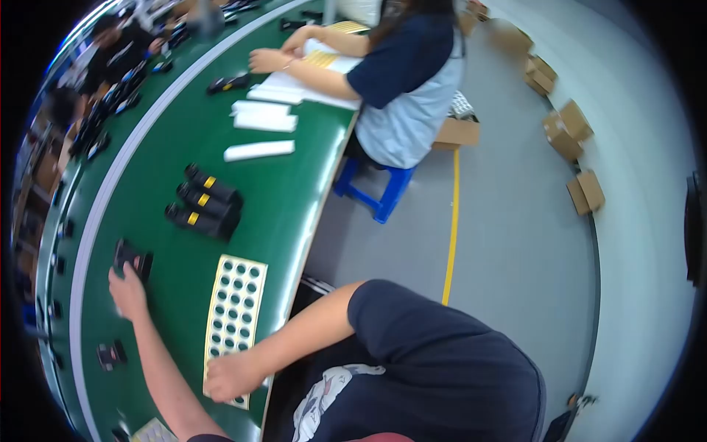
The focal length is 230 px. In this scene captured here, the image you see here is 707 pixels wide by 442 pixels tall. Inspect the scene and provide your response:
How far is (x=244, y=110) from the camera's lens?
0.503 metres

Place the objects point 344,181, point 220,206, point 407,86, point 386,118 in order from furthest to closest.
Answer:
1. point 344,181
2. point 386,118
3. point 407,86
4. point 220,206

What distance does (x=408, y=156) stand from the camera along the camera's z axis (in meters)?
0.746

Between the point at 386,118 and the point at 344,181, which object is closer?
the point at 386,118

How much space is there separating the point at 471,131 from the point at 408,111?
4.369 feet

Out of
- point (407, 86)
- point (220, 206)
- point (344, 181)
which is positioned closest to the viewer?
point (220, 206)

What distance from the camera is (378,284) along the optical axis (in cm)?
33.0

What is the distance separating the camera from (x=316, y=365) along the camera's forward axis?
46.4 cm

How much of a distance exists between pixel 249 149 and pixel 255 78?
1.142 feet

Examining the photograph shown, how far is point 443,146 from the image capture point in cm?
157.9

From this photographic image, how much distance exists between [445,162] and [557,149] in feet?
6.562

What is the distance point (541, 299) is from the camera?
3.678ft

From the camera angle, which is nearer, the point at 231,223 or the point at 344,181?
the point at 231,223

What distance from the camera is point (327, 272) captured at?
1160 mm

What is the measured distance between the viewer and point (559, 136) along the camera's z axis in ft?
5.643

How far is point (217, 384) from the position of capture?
265 mm

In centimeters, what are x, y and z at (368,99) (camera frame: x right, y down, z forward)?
(3.0, -33.7, 51.7)

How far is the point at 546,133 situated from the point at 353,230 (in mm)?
2598

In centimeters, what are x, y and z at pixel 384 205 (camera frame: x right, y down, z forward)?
(14.2, -12.1, 114.9)

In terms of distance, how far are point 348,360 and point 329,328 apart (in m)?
0.173

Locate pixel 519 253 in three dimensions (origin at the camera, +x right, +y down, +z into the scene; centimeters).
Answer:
(111.1, 17.1, 124.6)

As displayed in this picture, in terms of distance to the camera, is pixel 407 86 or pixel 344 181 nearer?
pixel 407 86

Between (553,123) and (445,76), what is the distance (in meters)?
2.498
